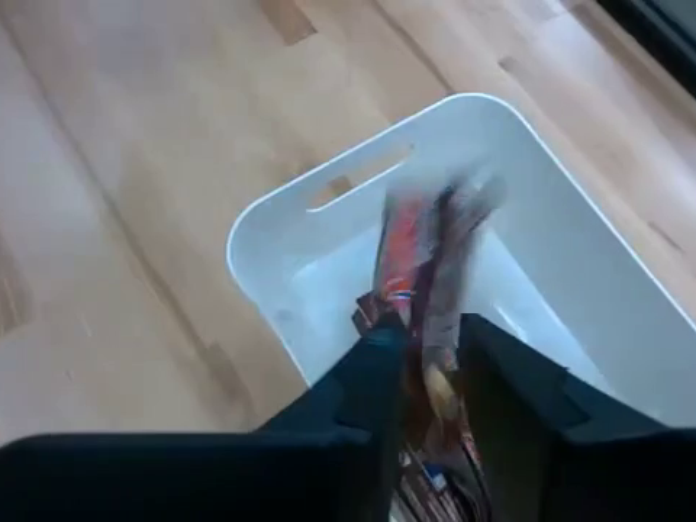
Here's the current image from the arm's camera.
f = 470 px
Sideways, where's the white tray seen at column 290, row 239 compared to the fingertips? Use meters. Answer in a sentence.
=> With respect to the gripper tips, the lateral displacement of the white tray seen at column 290, row 239 is 0.060 m left.
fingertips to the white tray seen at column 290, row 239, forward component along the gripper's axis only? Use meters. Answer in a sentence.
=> The gripper's remaining advance to be level with the white tray seen at column 290, row 239 is 0.113 m.
